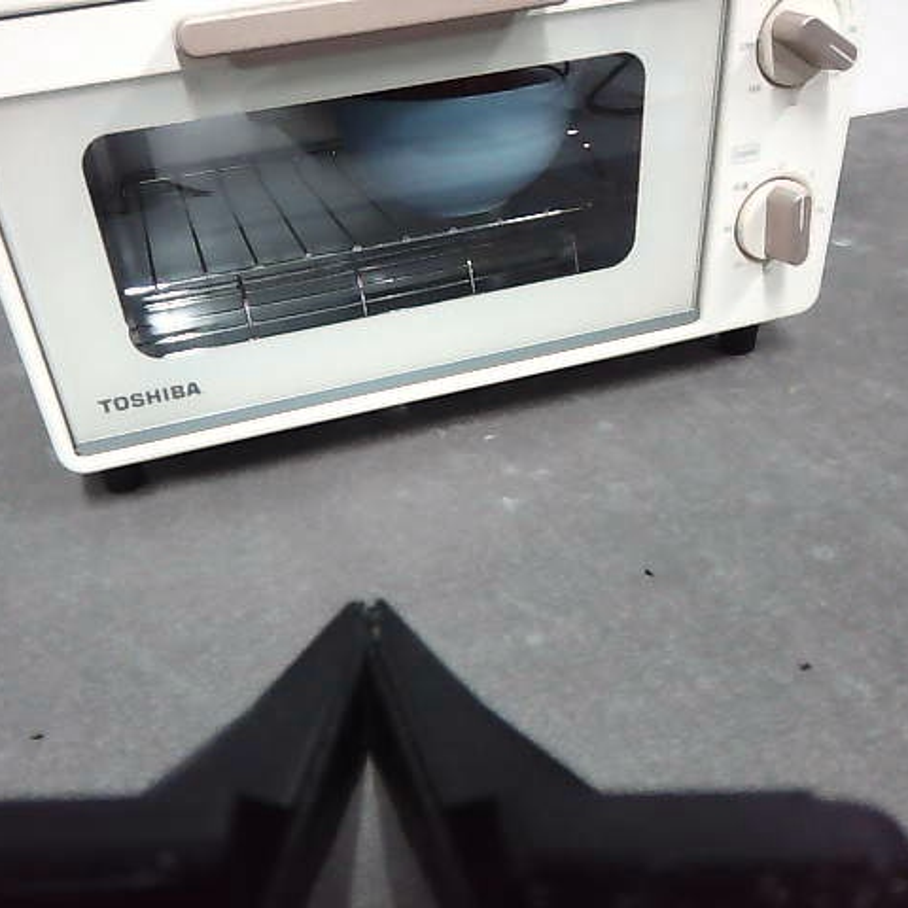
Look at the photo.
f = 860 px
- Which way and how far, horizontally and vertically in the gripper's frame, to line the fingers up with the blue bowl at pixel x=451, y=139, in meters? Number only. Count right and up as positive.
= (0.033, 0.069)
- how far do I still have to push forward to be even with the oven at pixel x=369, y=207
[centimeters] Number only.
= 25.7
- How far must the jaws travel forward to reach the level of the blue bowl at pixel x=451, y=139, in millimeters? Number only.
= 260
